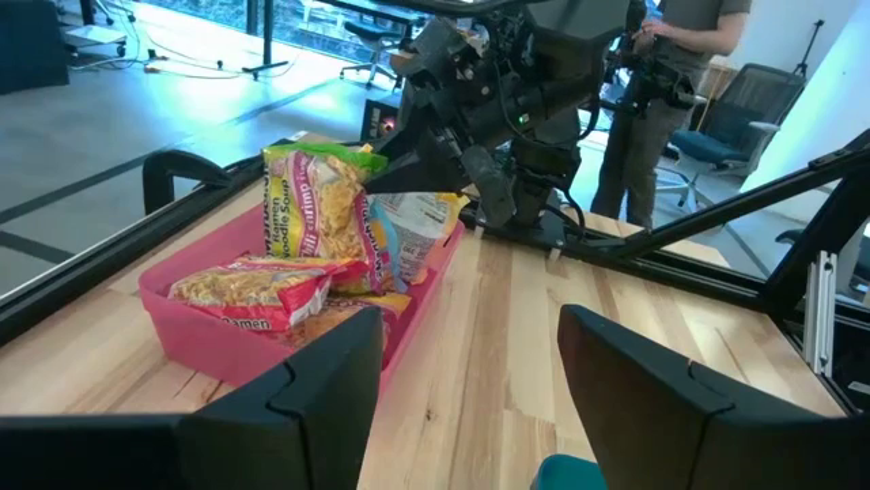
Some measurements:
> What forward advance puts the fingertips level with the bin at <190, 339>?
165 mm.
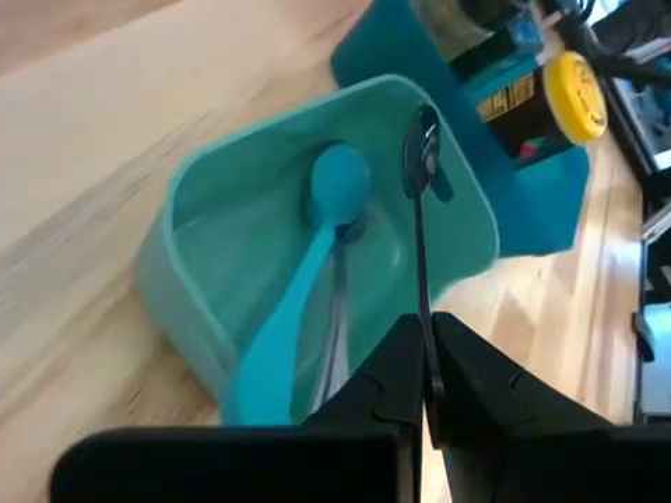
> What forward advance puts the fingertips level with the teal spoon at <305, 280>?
50 mm.
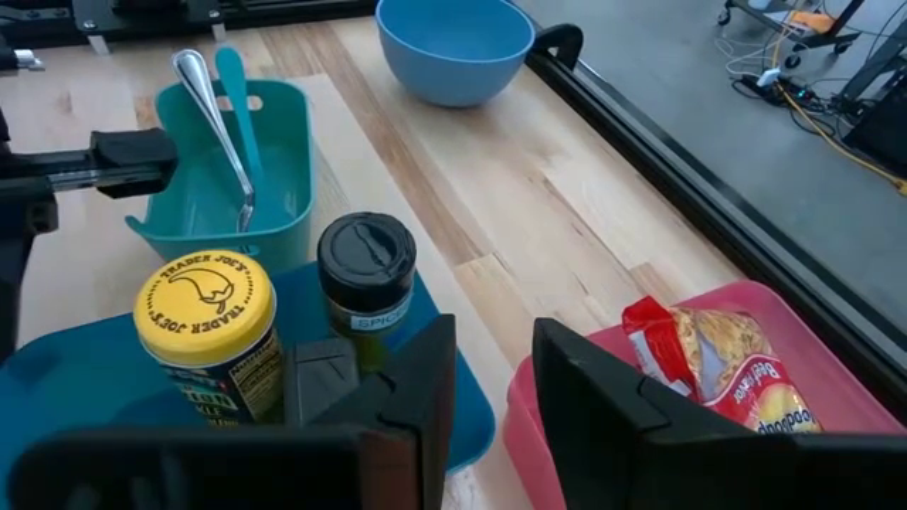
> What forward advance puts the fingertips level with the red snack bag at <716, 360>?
92 mm.
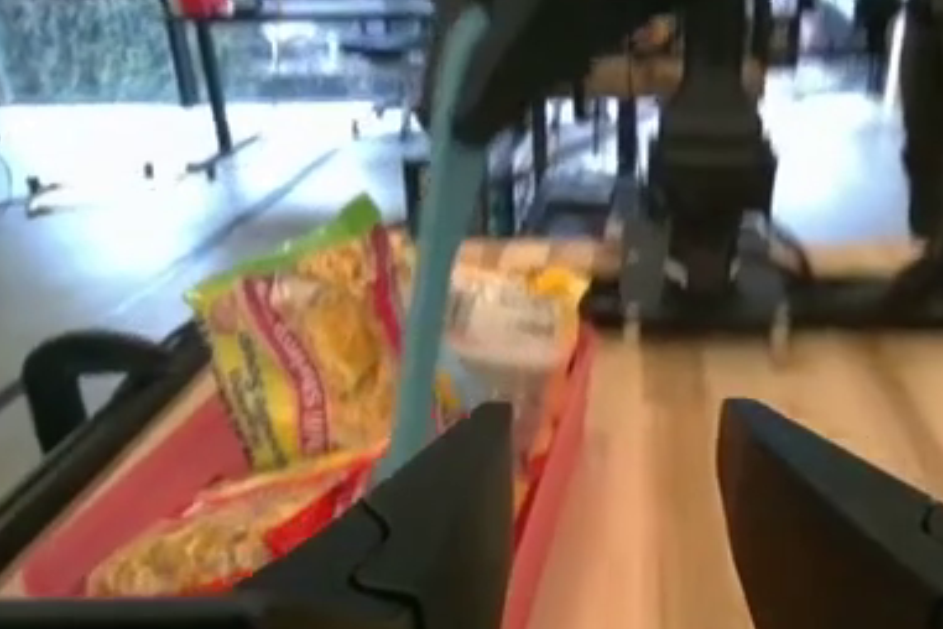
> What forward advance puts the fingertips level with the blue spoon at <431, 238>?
63 mm.
